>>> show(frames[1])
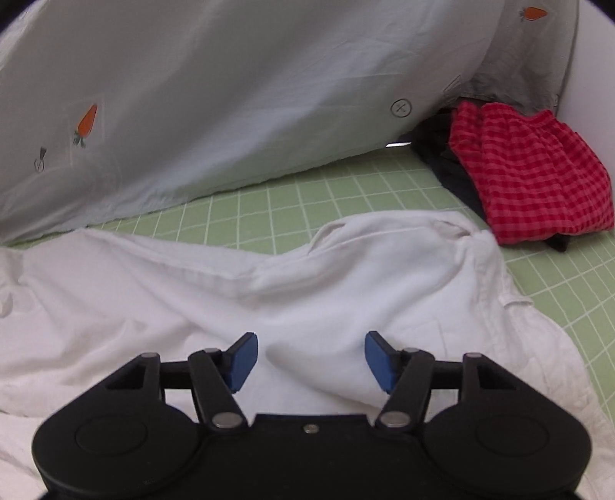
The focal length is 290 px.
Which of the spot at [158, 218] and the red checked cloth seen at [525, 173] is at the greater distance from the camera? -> The spot at [158, 218].
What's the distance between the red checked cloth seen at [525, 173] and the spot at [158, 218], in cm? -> ~46.9cm.
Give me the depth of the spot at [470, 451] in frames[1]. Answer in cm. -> ~4.1cm.
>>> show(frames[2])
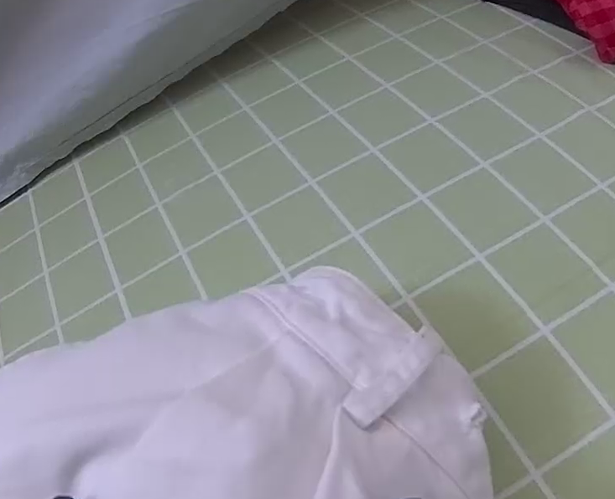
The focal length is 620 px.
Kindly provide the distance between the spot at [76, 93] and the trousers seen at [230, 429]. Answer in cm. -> ~32.1cm.
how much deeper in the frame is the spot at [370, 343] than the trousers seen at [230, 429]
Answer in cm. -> ~3.5cm.
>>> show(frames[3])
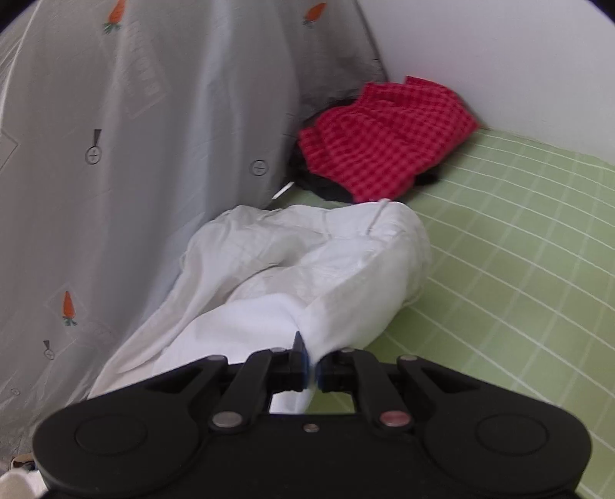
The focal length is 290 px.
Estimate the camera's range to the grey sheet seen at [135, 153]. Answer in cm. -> ~33.1cm.
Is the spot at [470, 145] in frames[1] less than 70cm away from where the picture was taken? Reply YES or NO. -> YES.
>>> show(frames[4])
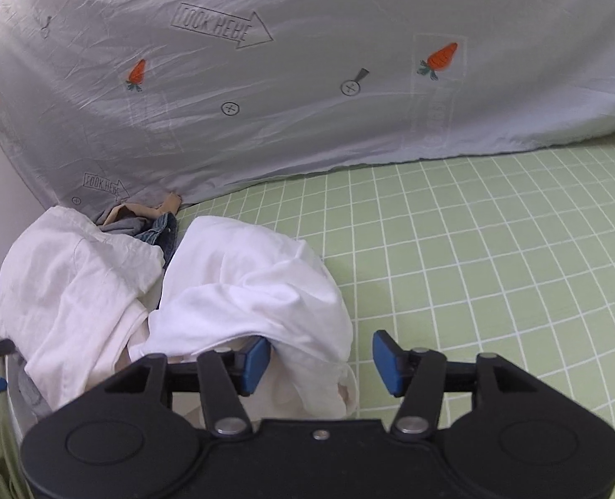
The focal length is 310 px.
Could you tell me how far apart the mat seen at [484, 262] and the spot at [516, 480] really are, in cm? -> ~30.0cm.
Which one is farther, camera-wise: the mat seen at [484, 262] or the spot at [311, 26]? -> The spot at [311, 26].
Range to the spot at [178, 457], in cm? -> ~4.3cm.
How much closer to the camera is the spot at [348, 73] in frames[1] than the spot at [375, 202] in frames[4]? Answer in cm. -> 15.4cm.
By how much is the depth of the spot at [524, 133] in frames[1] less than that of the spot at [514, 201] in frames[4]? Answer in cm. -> 7.4cm.
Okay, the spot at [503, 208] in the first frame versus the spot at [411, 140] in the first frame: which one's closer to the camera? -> The spot at [503, 208] in the first frame.
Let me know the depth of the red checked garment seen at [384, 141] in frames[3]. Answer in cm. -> ~36.7cm.
